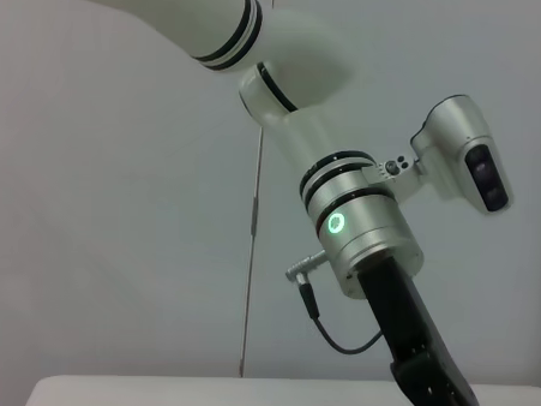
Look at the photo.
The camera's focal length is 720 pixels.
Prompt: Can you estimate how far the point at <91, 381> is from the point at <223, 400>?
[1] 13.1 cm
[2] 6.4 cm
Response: 1

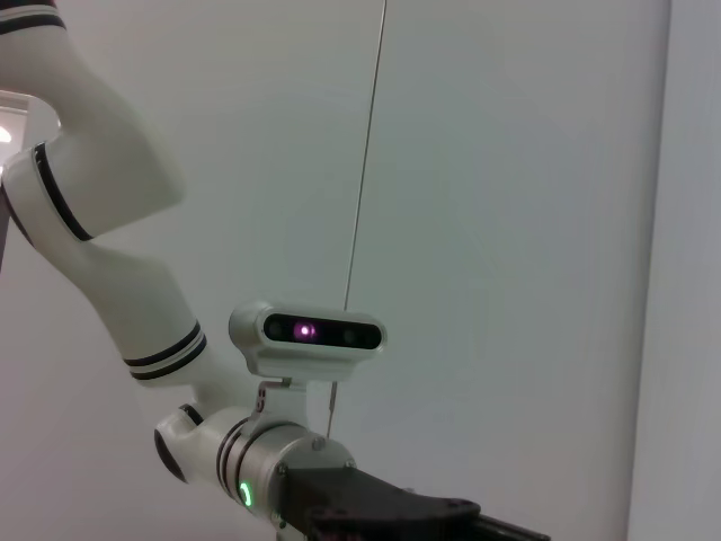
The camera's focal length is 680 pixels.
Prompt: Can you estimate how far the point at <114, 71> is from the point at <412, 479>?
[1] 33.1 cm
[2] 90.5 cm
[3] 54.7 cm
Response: 3

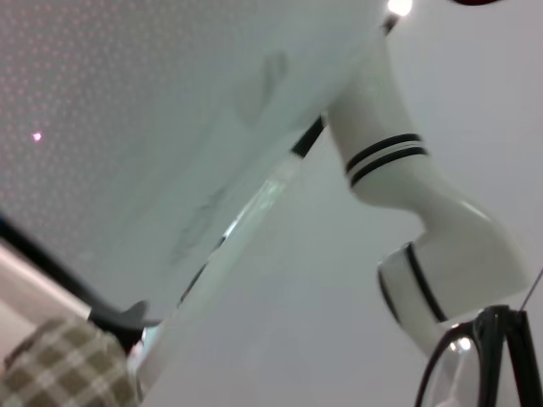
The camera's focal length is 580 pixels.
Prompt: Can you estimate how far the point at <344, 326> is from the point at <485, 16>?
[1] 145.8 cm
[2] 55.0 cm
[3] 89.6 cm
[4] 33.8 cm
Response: 2

